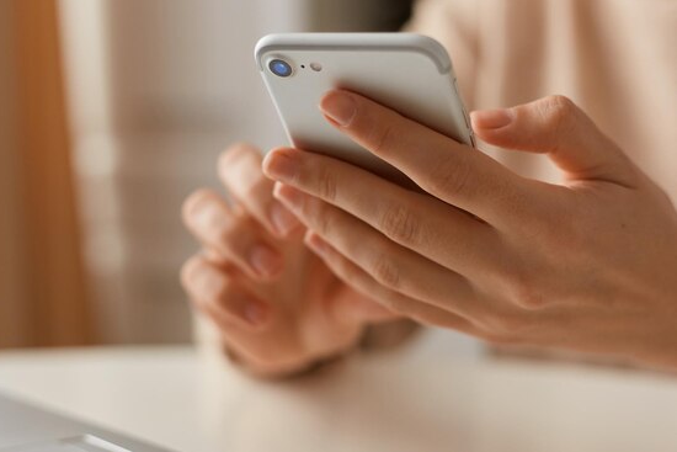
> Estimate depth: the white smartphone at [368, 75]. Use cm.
Estimated at 52.9 cm.
